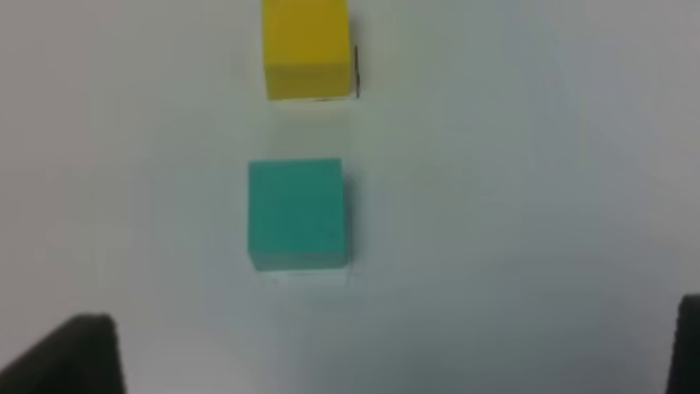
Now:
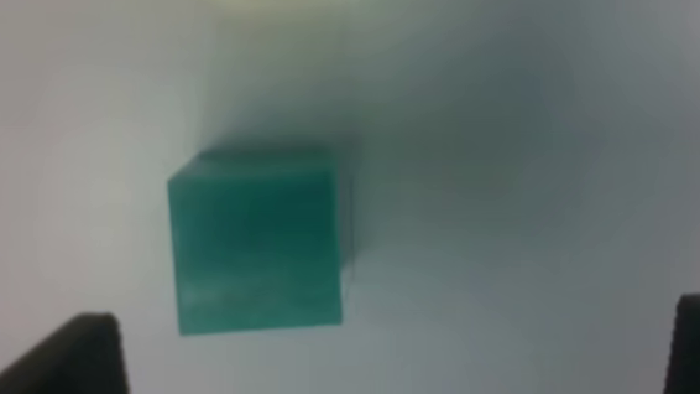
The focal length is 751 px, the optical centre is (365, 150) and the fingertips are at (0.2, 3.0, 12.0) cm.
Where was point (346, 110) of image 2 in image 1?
[350, 161]
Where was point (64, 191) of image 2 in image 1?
[177, 191]
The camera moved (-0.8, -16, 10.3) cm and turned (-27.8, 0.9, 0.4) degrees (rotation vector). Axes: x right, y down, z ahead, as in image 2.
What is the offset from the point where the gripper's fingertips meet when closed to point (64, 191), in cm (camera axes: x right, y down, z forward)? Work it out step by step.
Match in image 1: (177, 191)
Lens distortion: small
Without the rotation = (177, 191) rotated by (27.8, -0.9, -0.4) degrees = (144, -194)
Parallax in y = -194 - 191 = -385 px
Pixels from centre = -194 - 150 = -344 px
Depth = (focal length * move down - pixels from centre * move ahead) / parallax = (751 * (-16) - (-344) * 10.3) / (-385) = (-12016 - (-3543.2)) / (-385) = -8472.8 / (-385) = 22.0 cm
Right of the camera = (x - centre x) * depth / focal length = (64 - 365) * 22.0 / 751 = -8.8 cm
Down from the camera = (y - centre y) * depth / focal length = (191 - 150) * 22.0 / 751 = 1.2 cm
Offset = (right, down, depth) - fingertips = (-8.8, 1.2, 22.0) - (0.2, 3.0, 12.0) = (-9.0, -1.8, 10.0) cm
Between the fingers? no
